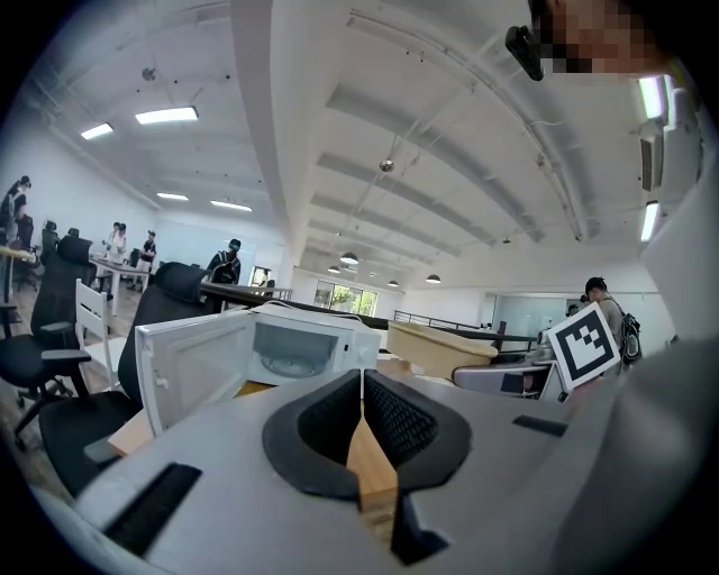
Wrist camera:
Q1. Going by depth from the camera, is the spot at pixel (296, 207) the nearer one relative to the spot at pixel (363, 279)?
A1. yep

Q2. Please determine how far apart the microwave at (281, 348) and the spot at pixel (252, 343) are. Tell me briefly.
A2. Looks like 20 cm.

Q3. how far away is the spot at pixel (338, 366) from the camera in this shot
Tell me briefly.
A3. The depth is 56 cm.

